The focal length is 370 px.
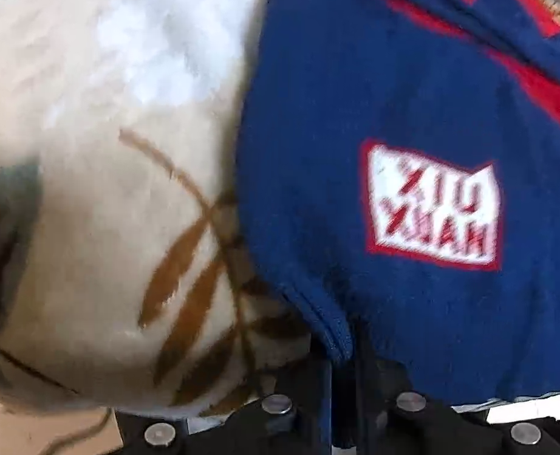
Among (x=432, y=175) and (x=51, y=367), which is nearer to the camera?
(x=51, y=367)

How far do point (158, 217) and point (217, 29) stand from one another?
0.090m

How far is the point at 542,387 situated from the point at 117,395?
20.6cm

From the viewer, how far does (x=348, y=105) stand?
145 mm

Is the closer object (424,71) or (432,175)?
(432,175)

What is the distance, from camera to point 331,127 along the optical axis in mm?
137

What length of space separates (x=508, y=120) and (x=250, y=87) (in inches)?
6.21

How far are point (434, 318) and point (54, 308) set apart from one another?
13.8 cm

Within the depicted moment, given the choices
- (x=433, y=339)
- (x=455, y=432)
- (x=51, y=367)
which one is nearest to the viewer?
(x=455, y=432)

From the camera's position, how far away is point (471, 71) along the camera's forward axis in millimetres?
198

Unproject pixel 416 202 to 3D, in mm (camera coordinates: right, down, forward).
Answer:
(53, -10, 139)

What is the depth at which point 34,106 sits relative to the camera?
0.117 m

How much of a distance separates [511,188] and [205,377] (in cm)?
16.7

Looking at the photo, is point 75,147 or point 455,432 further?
point 75,147

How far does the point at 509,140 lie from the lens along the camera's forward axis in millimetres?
179

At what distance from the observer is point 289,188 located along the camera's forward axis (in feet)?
0.404

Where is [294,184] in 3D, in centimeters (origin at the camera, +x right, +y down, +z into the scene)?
(0.5, -1.4, 12.4)

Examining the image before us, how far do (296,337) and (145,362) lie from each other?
55 millimetres

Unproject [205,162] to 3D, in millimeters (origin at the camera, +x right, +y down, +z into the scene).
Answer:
(-27, -23, 131)

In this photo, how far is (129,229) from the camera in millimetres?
120

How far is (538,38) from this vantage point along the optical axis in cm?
25.1

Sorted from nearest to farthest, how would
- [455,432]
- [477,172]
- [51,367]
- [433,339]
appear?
[455,432] → [51,367] → [433,339] → [477,172]

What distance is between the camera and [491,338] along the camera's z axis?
0.139 meters
